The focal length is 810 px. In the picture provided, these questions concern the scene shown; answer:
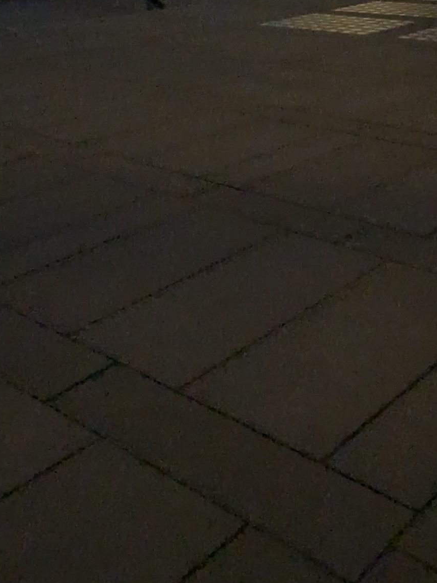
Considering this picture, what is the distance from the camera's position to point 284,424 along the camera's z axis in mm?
3211

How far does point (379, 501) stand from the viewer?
2.80 m

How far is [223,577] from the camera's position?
2526mm

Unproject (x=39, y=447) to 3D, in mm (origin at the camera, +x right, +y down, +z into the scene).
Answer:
(-667, 579, 3136)

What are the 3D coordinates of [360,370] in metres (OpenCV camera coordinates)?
(0.61, 0.34, 3.54)

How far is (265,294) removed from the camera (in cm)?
422

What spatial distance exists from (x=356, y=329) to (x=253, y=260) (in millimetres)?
930

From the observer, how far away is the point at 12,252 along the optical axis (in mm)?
4799

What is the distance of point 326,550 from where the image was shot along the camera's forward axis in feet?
8.55

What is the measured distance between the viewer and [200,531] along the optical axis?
270 cm

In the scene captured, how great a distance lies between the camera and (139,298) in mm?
4227

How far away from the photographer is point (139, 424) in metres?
3.25

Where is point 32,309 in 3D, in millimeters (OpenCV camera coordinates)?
(-937, 90, 4155)
